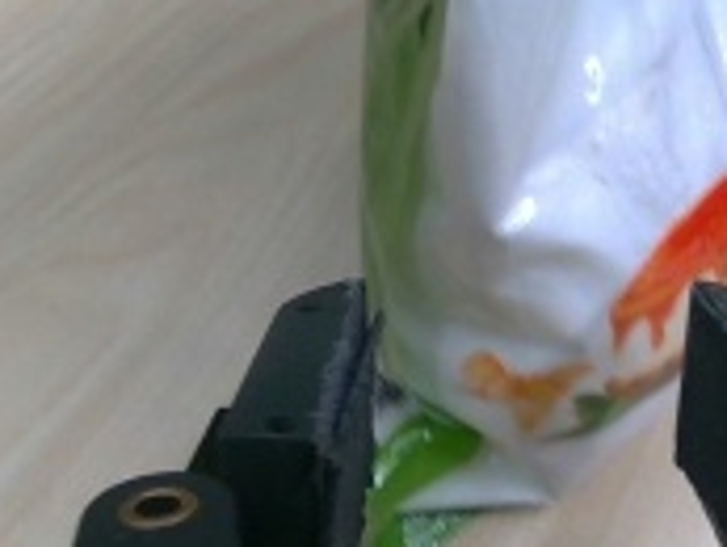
<question>the depth at pixel (102, 153)? [meters] Number only.</question>
<answer>0.22</answer>
<question>the depth at pixel (594, 35)? [meters] Number only.</question>
<answer>0.13</answer>
<question>the depth at pixel (279, 292)? [meters] Number only.</question>
<answer>0.20</answer>
<question>the depth at pixel (430, 149)? [meters] Number only.</question>
<answer>0.12</answer>
